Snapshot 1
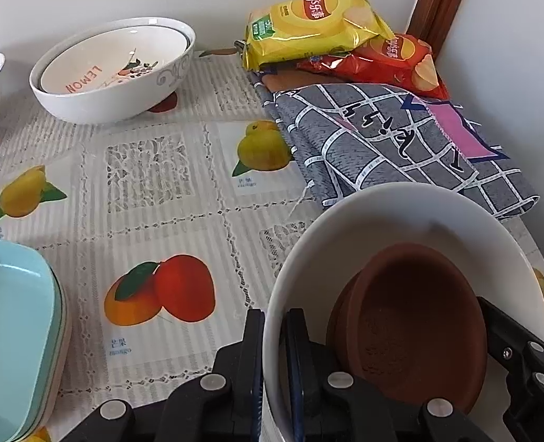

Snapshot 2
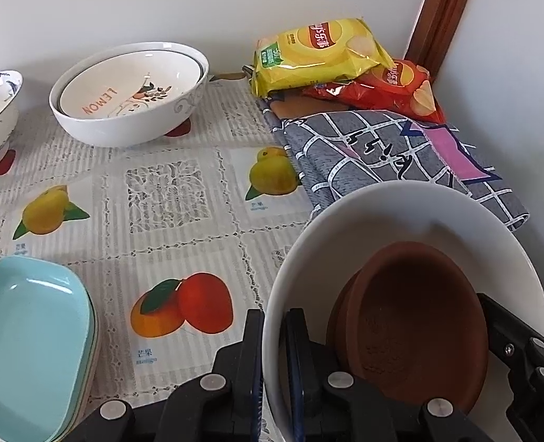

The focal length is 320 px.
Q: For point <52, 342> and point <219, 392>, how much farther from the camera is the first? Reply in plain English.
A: About 12.5 cm further away.
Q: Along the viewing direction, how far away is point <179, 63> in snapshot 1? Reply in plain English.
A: Somewhere near 28.3 cm.
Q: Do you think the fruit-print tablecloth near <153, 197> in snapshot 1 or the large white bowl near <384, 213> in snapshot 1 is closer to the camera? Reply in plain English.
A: The large white bowl is in front.
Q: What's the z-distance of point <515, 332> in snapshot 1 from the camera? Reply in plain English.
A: About 9.7 cm from the camera.
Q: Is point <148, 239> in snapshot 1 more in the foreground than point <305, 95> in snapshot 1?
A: Yes
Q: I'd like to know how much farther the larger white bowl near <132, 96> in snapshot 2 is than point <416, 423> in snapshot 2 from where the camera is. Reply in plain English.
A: That's about 32.2 cm.
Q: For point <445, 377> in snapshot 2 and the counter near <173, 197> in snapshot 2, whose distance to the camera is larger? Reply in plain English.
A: The counter near <173, 197> in snapshot 2 is more distant.
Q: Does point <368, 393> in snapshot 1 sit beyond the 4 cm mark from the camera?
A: Yes
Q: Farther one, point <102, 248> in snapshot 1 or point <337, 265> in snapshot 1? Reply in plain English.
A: I think point <102, 248> in snapshot 1.
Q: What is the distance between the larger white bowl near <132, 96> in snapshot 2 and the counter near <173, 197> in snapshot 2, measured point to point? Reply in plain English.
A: Around 18.7 cm.
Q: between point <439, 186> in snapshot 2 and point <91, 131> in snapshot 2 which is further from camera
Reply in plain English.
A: Point <91, 131> in snapshot 2 lies farther out.
